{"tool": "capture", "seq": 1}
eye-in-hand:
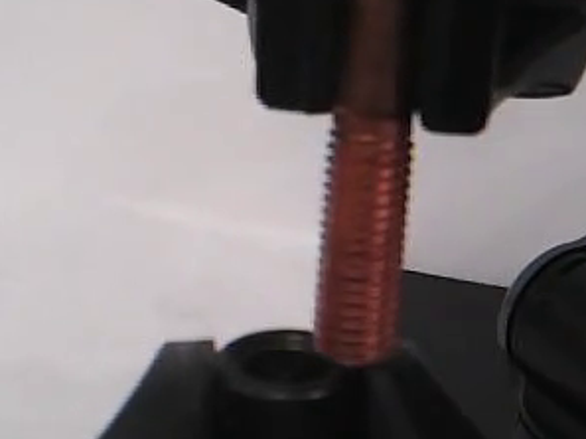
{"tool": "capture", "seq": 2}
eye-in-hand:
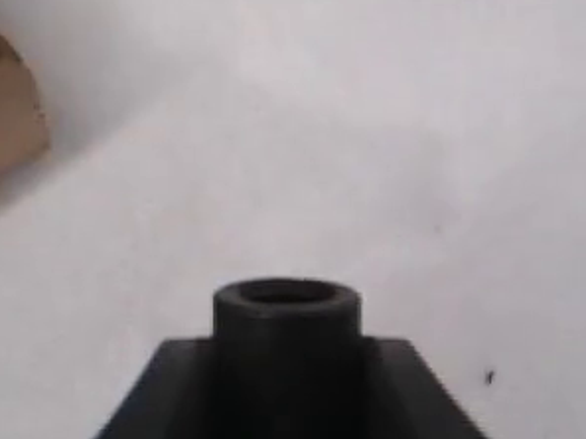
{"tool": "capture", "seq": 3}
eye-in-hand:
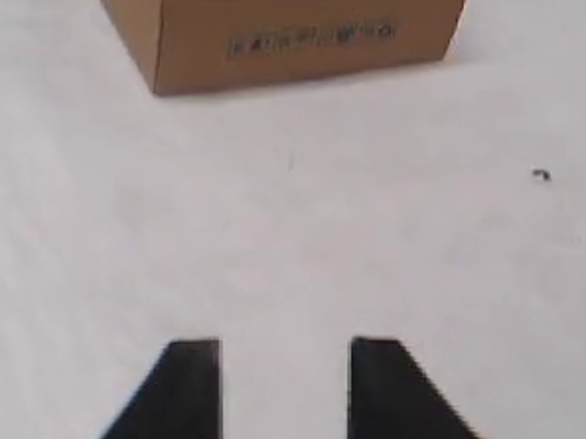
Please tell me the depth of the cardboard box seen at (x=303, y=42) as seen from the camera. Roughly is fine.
~0.41 meters
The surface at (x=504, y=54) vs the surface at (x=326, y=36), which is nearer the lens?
the surface at (x=326, y=36)
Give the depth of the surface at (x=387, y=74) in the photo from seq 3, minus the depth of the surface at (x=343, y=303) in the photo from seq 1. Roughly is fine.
0.35 meters
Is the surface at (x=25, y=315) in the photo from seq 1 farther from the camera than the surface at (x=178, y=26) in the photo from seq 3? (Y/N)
Y
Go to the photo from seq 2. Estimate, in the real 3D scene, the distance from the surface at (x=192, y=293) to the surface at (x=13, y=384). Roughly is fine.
~0.04 meters
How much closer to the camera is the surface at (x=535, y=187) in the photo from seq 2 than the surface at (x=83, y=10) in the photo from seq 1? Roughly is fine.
0.43 meters
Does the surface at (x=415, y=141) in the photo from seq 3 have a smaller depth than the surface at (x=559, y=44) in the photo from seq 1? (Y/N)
N
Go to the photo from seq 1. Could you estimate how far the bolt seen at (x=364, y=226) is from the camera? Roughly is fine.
~0.10 meters
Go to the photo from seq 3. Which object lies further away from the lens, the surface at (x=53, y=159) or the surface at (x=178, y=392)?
the surface at (x=53, y=159)
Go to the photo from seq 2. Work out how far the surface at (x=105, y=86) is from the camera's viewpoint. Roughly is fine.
~0.23 meters
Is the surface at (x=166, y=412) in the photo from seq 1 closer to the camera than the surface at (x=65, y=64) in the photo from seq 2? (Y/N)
Y
